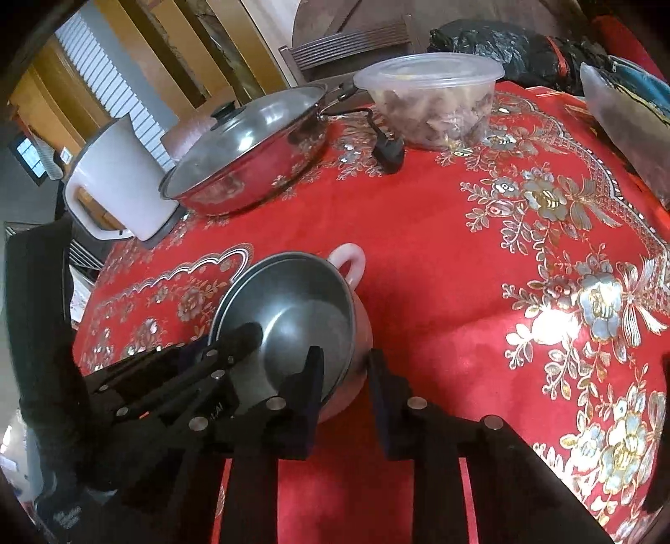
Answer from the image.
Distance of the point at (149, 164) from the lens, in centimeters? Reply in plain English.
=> From the viewpoint of this photo, the point at (149, 164) is 31.5 cm away.
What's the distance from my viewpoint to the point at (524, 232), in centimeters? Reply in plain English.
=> Looking through the camera, the point at (524, 232) is about 15.7 cm away.
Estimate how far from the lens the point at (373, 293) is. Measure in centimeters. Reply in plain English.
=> The estimated depth of the point at (373, 293) from the camera is 17.8 cm.
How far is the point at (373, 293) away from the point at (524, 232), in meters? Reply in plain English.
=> Measured in 3D, the distance from the point at (373, 293) to the point at (524, 232) is 0.127 m.
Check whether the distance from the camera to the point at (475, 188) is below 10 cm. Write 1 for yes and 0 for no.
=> 0
